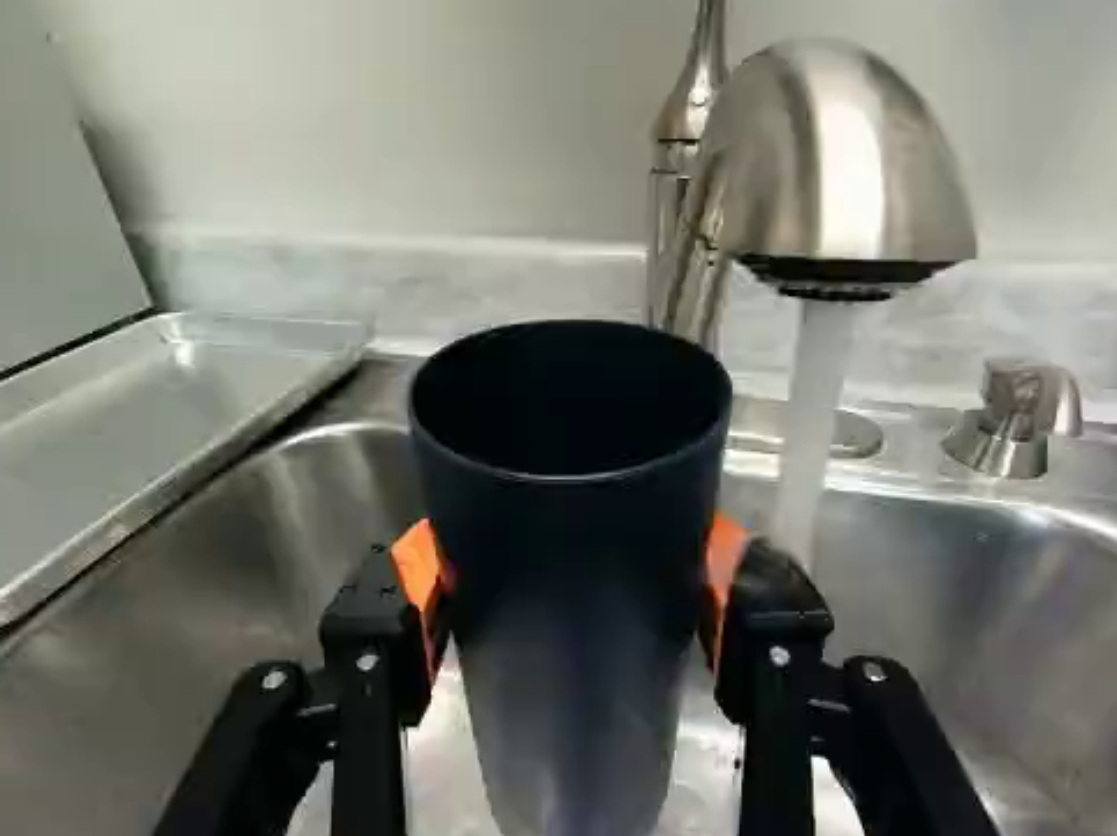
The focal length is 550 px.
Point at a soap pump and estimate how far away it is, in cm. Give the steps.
Pixel: (1013, 418)
Endpoints: (989, 475), (1051, 364)
Apparent span = sqrt((1051 - 989)**2 + (475 - 364)**2) = 127 px
Physical span ~ 6.8 cm
Distance from the camera = focal length * physical span / apparent span = 550 * 6.8 / 127 = 29.4 cm
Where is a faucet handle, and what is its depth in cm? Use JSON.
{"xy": [707, 19], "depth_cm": 26.3}
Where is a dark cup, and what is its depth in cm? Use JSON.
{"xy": [580, 631], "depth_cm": 11.9}
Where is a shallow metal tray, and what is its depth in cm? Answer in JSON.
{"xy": [84, 457], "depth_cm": 36.0}
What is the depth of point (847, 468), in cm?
32.6
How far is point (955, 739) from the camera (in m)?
0.35
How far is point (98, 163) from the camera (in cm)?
51.7
